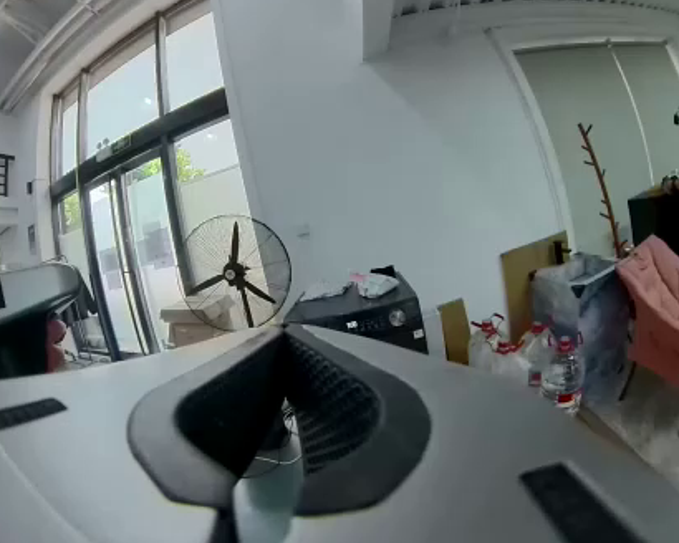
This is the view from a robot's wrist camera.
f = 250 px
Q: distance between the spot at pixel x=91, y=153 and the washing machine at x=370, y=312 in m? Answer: Around 4.79 m
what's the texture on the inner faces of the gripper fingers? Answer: ridged, bumpy black texture
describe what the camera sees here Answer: A wide-angle view over a gripper of a white-walled room with tall windows, a black-bladed fan, a dark front-panel appliance, clear plastic bottles with red caps and a pink garment on the right.
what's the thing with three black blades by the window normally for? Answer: blowing air to cool the room
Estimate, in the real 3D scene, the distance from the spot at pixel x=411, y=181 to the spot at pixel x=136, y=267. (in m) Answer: Around 3.61 m
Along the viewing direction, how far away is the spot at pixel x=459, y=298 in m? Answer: Around 2.25 m
